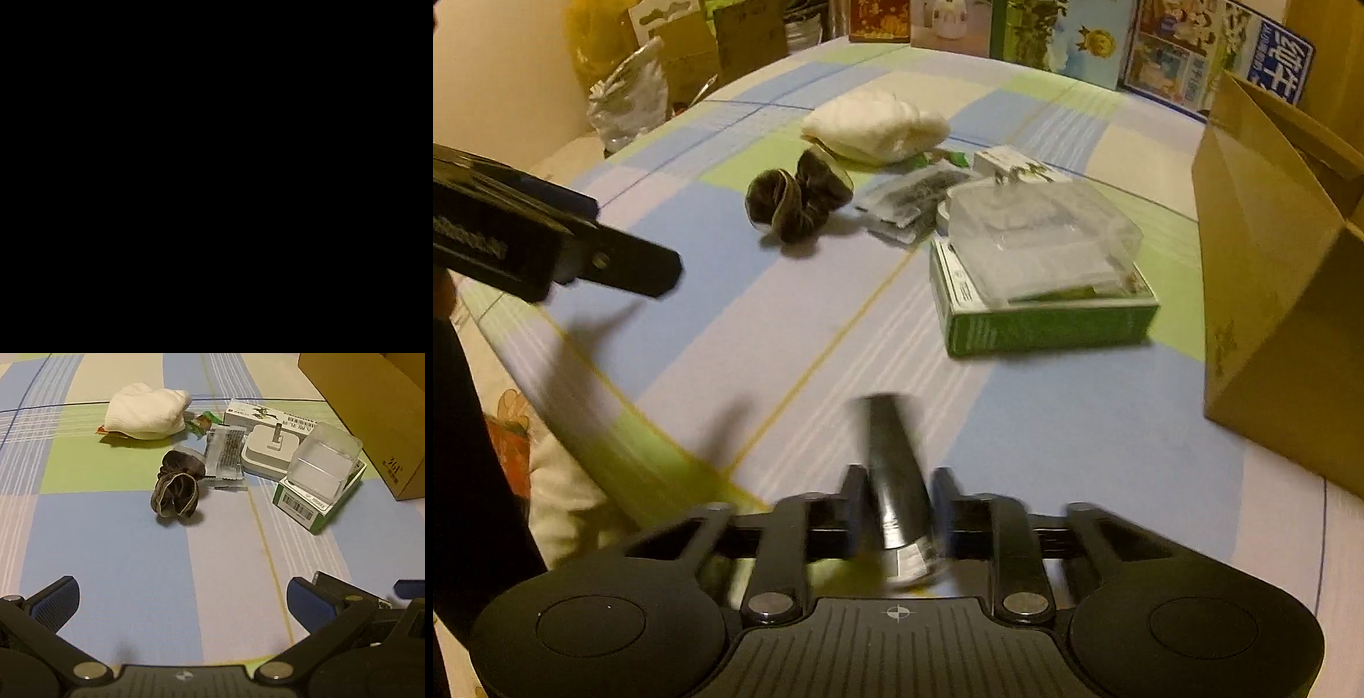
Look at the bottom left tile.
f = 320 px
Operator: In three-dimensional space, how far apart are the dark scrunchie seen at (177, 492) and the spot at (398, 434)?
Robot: roughly 27.1 cm
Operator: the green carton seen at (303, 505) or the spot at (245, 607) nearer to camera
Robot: the spot at (245, 607)
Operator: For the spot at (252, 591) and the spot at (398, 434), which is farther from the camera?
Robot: the spot at (398, 434)
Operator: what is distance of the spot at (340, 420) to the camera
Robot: roughly 44.4 cm
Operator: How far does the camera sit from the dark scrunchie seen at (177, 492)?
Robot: roughly 26.8 cm
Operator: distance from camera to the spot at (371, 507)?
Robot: roughly 33.8 cm
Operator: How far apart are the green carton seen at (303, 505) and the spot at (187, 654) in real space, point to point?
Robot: roughly 17.0 cm
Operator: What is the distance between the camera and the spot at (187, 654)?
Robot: roughly 22.3 cm
